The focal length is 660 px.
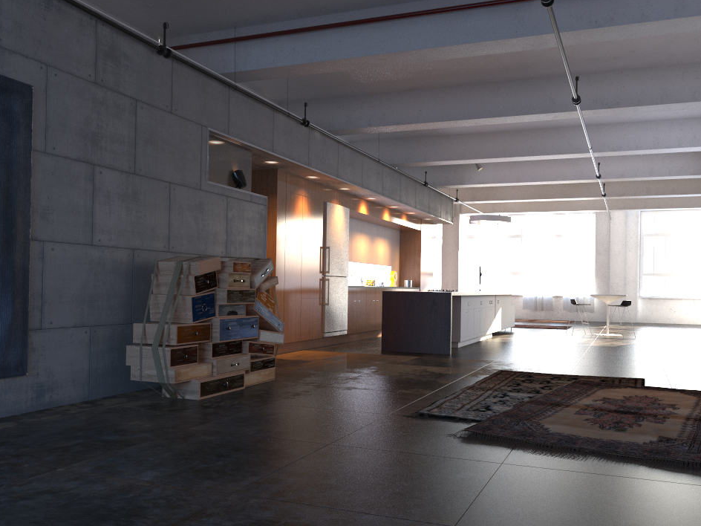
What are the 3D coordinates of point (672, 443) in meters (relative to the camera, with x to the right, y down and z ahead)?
(2.08, 1.16, 4.13)

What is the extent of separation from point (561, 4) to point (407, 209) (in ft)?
26.2

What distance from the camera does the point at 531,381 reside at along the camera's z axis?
23.0 ft

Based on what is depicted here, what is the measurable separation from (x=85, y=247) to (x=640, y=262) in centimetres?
2014

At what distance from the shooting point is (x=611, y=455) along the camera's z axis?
390 centimetres

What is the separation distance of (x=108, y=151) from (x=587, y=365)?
21.5 ft

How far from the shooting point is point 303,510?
115 inches

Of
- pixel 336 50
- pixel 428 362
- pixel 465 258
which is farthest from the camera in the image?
pixel 465 258

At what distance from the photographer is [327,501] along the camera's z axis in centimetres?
304

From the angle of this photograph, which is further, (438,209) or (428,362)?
(438,209)

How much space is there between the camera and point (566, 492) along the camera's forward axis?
319 centimetres

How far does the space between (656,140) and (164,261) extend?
29.0 ft

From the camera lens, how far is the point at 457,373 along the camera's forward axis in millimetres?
7801

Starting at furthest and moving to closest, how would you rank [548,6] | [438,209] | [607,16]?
1. [438,209]
2. [607,16]
3. [548,6]

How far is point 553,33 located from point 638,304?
17.6 metres

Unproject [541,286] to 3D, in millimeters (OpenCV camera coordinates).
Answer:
(6678, 816, 22696)

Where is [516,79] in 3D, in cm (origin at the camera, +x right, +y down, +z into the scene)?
(233, -257, 925)

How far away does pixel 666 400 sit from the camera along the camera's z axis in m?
5.80

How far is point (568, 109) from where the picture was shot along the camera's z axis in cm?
898

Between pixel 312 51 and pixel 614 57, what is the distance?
153 inches

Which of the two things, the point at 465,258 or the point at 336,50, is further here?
the point at 465,258

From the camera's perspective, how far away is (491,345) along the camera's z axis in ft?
39.0

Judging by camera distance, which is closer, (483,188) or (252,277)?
(252,277)
